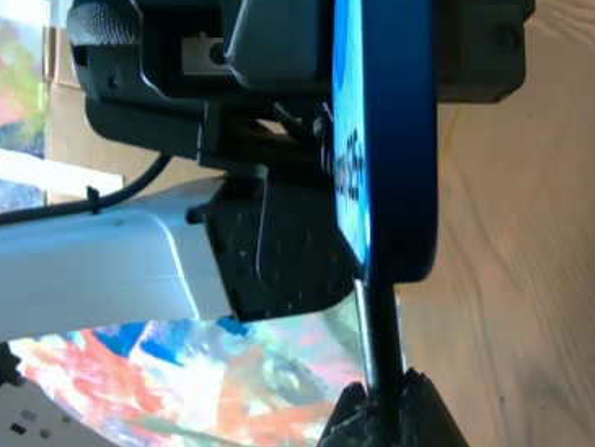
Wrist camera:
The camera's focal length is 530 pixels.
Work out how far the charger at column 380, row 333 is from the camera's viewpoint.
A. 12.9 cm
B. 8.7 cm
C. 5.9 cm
B.

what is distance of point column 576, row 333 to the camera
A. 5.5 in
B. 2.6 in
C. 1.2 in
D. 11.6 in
D.

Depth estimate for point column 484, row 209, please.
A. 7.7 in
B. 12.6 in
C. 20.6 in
C.

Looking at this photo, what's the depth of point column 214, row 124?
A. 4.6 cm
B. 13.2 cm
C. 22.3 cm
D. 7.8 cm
C.

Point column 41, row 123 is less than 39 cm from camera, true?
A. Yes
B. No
B.

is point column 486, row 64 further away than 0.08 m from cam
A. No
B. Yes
B.

